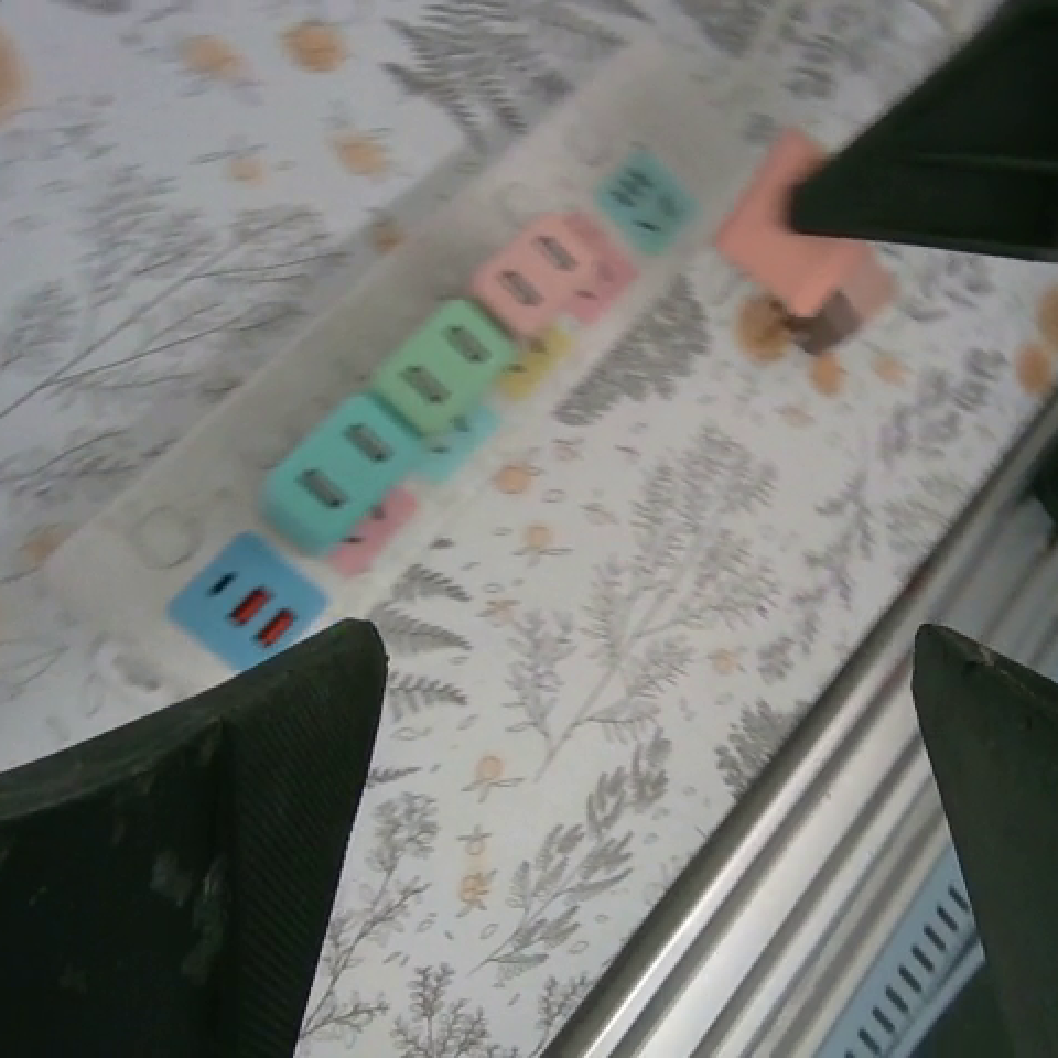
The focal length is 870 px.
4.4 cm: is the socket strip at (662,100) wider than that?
Yes.
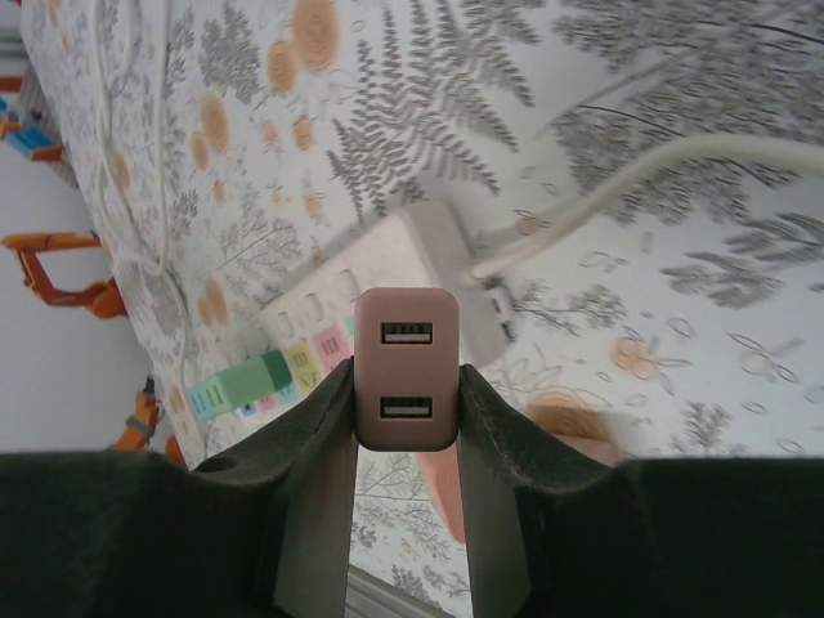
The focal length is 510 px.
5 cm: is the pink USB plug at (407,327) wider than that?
No.
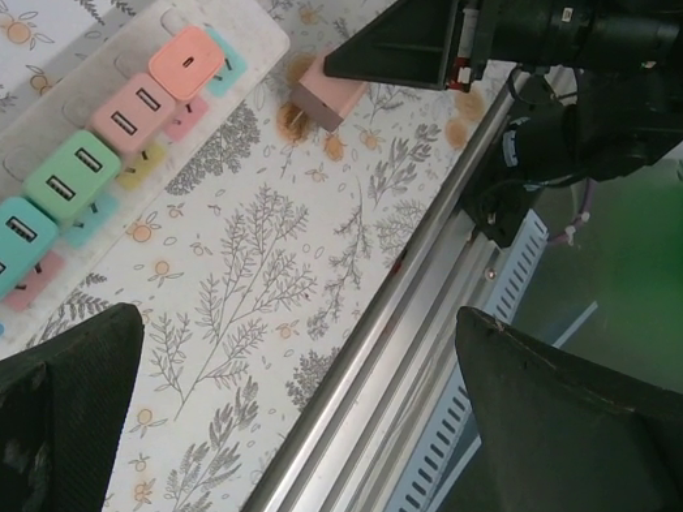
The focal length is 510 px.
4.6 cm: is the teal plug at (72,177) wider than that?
No.
